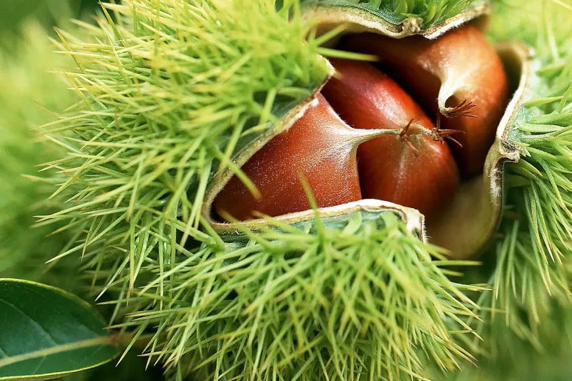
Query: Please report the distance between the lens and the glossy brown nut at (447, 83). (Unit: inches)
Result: 4.8
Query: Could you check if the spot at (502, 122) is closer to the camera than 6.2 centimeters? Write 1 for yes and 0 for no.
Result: 0
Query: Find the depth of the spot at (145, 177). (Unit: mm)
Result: 111
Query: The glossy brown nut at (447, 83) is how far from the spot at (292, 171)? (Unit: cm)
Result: 2.2
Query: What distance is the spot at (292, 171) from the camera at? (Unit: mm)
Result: 116
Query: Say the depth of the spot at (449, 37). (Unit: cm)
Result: 12.7
